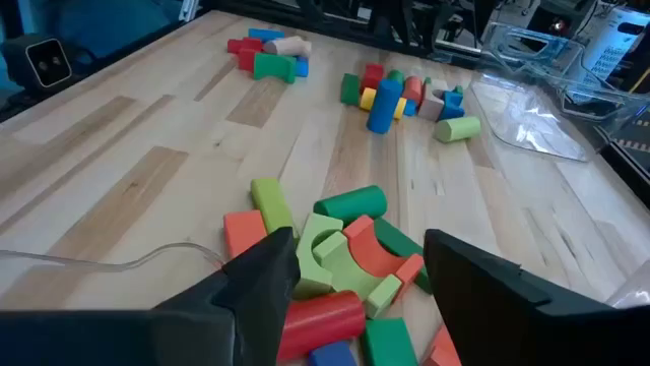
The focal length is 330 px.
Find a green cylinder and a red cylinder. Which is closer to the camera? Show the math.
Green cylinder: pixel (360, 202), depth: about 28.5 cm
Red cylinder: pixel (326, 319), depth: about 20.0 cm
Comparison: 20.0 < 28.5
Answer: red cylinder
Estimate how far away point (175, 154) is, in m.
0.328
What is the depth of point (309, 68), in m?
0.552
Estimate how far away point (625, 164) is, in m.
0.465
